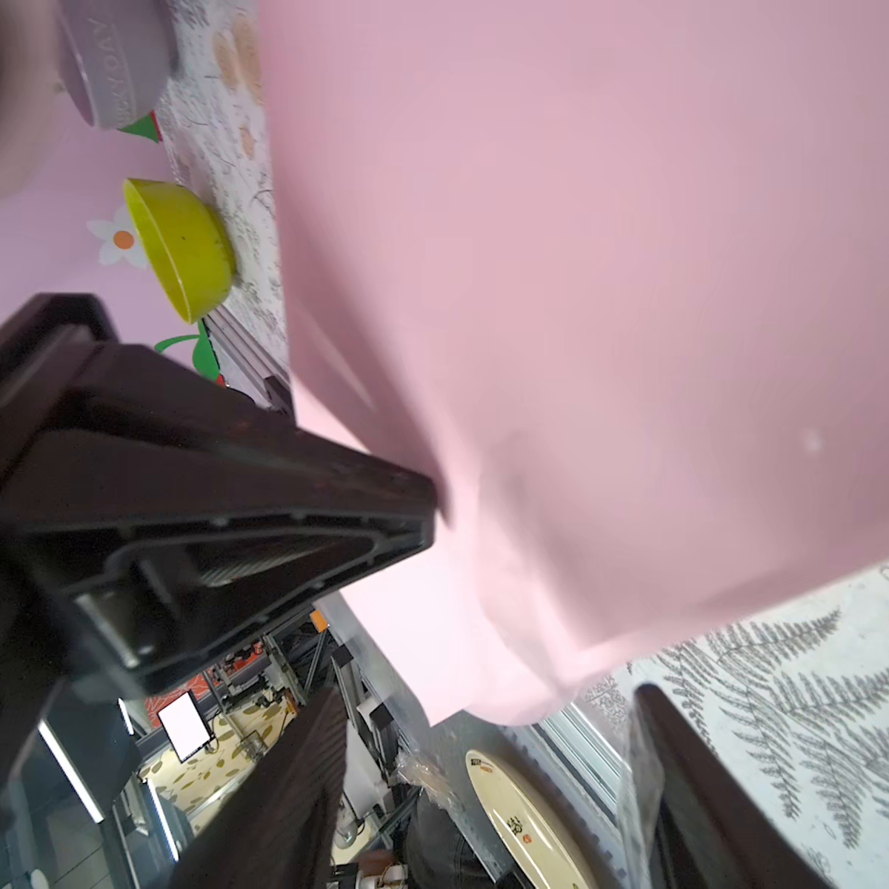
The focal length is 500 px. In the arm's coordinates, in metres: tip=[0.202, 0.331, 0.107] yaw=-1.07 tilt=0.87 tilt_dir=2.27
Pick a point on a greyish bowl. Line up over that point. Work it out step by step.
Greyish bowl: pixel (116, 61)
Where the gripper would land: (734, 477)
Error right in the image ≈ -0.399 m
Error up in the image ≈ 0.094 m
Image right, in the arm's axes = (cos(yaw), sin(yaw)) = (cos(-1.07), sin(-1.07)) = (0.480, -0.877)
Image up, in the arm's axes = (-sin(yaw), cos(yaw)) = (0.877, 0.480)
Move = error right × image right + error up × image up = -0.399 × (0.480, -0.877) + 0.094 × (0.877, 0.480) = (-0.109, 0.395) m
New position = tip + move = (0.202, 0.331) + (-0.109, 0.395) = (0.093, 0.726) m
Length of the move = √((-0.109)² + 0.395²) = 0.410 m
Lined up to begin with (within 0.02 m)? 0.410 ≥ 0.02, so no
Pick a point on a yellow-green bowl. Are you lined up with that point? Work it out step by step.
Yellow-green bowl: pixel (187, 246)
Where the gripper would land: (734, 477)
Error right in the image ≈ -0.428 m
Error up in the image ≈ -0.020 m (measured parallel to the ground, though from here the point appears above the landing spot)
Image right, in the arm's axes = (cos(yaw), sin(yaw)) = (cos(-1.07), sin(-1.07)) = (0.480, -0.877)
Image up, in the arm's axes = (-sin(yaw), cos(yaw)) = (0.877, 0.480)
Move = error right × image right + error up × image up = -0.428 × (0.480, -0.877) + (-0.020) × (0.877, 0.480) = (-0.223, 0.366) m
New position = tip + move = (0.202, 0.331) + (-0.223, 0.366) = (-0.021, 0.697) m
Length of the move = √((-0.223)² + 0.366²) = 0.429 m
Lined up (within 0.02 m)? 0.429 ≥ 0.02, so no
